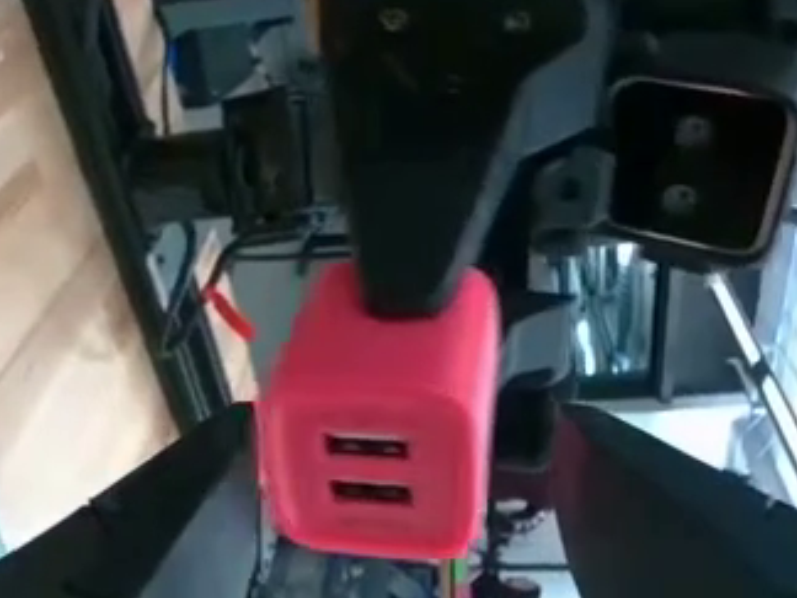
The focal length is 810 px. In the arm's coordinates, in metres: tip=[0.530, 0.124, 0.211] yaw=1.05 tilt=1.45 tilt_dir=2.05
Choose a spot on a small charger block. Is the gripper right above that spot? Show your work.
Small charger block: pixel (380, 397)
Where the gripper would land: (423, 443)
Gap right in the image ≈ -0.003 m
Gap up in the image ≈ 0.006 m
Image right, in the arm's axes = (cos(yaw), sin(yaw)) = (cos(1.05), sin(1.05)) = (0.498, 0.867)
Image up, in the arm's axes = (-sin(yaw), cos(yaw)) = (-0.867, 0.498)
Move = gap right × image right + gap up × image up = -0.003 × (0.498, 0.867) + 0.006 × (-0.867, 0.498) = (-0.007, 0.000) m
Target = tip + move = (0.530, 0.124) + (-0.007, 0.000) = (0.523, 0.124) m
Distance to move = √((-0.007)² + 0.000²) = 0.007 m
Lined up (within 0.02 m)? 0.007 < 0.02, so yes
